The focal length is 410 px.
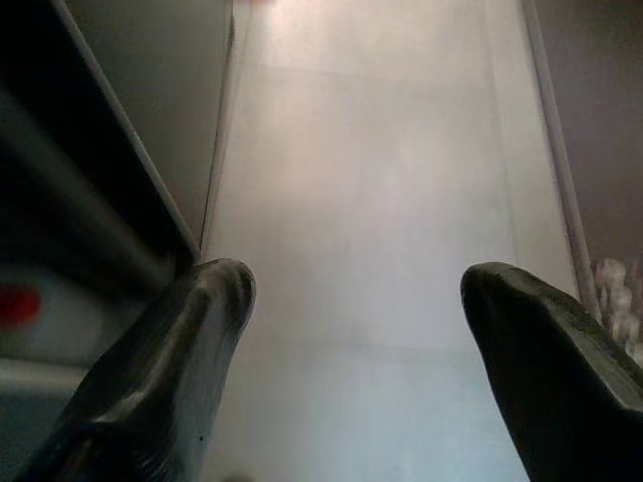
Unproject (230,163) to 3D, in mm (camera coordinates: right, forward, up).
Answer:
(-192, 835, 154)

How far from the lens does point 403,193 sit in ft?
2.75

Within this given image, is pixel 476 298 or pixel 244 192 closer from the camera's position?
pixel 476 298

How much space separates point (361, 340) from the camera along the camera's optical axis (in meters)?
0.72

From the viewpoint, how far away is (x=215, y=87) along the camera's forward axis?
2.755 feet

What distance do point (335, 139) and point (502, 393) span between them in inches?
32.81

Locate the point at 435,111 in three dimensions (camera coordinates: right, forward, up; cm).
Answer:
(25.6, 93.0, 28.9)

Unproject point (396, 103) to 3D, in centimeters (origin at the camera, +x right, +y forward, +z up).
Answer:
(16.6, 92.9, 30.7)

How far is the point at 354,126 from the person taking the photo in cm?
89.4

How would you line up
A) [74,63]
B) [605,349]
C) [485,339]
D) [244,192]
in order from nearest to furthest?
[605,349] < [485,339] < [74,63] < [244,192]

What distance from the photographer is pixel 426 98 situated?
37.18 inches

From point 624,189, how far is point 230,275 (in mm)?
1058

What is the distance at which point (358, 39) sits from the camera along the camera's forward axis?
100.4 cm

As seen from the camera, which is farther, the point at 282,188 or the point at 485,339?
the point at 282,188

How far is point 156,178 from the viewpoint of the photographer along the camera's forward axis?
1.446ft

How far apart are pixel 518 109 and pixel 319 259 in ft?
2.01

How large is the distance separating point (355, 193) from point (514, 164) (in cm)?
36.9

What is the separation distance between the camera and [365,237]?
2.622 feet

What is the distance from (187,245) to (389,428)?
1.417ft

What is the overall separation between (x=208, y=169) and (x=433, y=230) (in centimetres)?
46.5

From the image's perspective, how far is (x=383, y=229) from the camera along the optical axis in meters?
0.81

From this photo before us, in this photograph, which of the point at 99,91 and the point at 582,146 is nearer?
the point at 99,91

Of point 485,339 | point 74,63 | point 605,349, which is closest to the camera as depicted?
point 605,349
